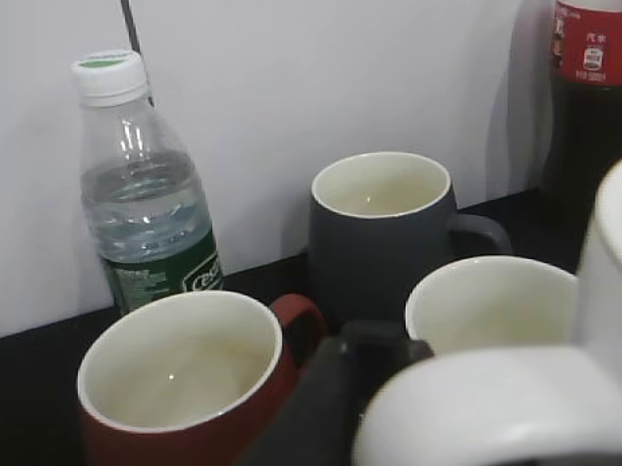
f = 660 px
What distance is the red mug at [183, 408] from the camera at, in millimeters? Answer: It's roughly 283mm from the lens.
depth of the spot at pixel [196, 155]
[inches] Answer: It's about 15.7in away.
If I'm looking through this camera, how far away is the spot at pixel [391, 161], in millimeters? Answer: 389mm.
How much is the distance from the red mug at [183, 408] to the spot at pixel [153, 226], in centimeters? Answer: Somewhere around 8.7cm.
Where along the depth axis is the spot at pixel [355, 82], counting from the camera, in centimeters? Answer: That's 41.2cm.
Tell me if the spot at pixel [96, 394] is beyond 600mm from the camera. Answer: no
